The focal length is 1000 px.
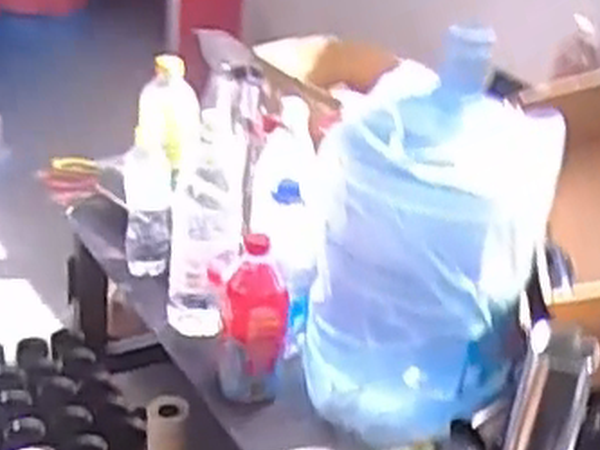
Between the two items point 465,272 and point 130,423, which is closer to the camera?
point 465,272

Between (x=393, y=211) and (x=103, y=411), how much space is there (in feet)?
2.893

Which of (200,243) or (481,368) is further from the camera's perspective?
(200,243)

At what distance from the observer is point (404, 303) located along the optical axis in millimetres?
1196

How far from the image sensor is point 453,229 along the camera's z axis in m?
1.142

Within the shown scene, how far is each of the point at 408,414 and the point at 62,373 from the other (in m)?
0.830

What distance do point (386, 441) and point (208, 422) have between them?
1.306ft

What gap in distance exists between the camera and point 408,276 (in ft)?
3.856

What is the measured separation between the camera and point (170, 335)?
142.8cm

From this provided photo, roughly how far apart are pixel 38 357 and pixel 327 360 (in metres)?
0.774

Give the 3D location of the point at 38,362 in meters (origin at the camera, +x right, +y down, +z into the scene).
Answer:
(-0.478, 0.252, 1.845)

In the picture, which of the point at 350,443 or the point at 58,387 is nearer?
the point at 350,443

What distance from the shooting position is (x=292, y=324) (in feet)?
4.395

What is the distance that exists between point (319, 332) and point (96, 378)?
2.323 feet

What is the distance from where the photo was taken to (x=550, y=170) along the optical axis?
1152mm

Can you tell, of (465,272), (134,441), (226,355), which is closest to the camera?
(465,272)

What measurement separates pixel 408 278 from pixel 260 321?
20.1 centimetres

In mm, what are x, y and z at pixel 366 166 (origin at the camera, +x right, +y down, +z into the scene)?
(74, -65, 1108)

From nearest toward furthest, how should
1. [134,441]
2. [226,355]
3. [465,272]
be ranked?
[465,272]
[226,355]
[134,441]

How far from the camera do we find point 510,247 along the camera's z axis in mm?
1154

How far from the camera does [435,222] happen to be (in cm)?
114.3

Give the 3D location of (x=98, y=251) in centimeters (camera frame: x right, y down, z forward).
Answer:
(-31.7, 4.1, 157.8)

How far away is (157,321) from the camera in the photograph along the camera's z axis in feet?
4.737
